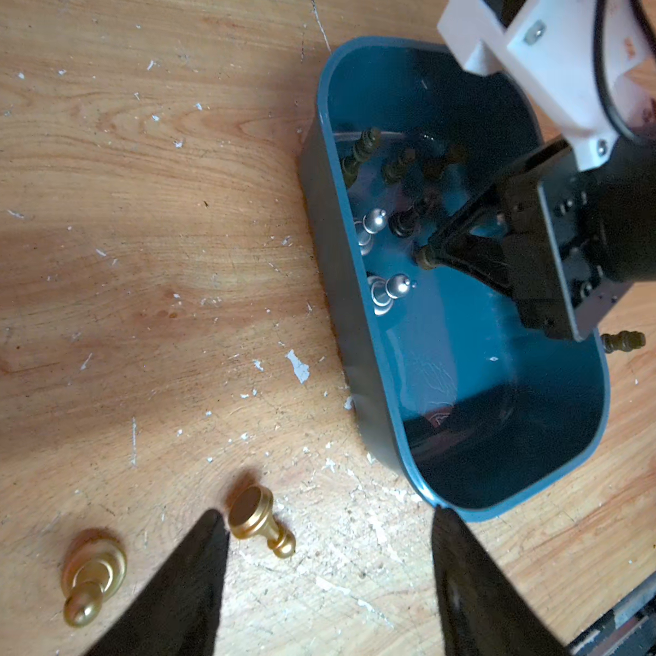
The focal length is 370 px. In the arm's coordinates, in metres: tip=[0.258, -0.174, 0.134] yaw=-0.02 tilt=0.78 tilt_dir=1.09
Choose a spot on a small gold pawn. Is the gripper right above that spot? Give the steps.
Small gold pawn: pixel (250, 517)
Where the gripper would land: (237, 460)
Offset right in the image ~ 0.002 m
Offset up in the image ~ -0.022 m
Image right, in the arm's axes = (cos(yaw), sin(yaw)) = (cos(-0.02), sin(-0.02)) = (1.000, -0.020)
Image up, in the arm's axes = (-sin(yaw), cos(yaw)) = (0.020, 1.000)
Move = offset right * image right + offset up * image up = 0.002 * (1.000, -0.020) + (-0.022) * (0.020, 1.000) = (0.002, -0.022) m
New position = tip + move = (0.258, -0.174) + (0.002, -0.022) = (0.260, -0.196) m
Length of the move = sqrt(0.002**2 + (-0.022)**2) = 0.022 m
Lined up (within 0.02 m)? 0.022 >= 0.02, so no
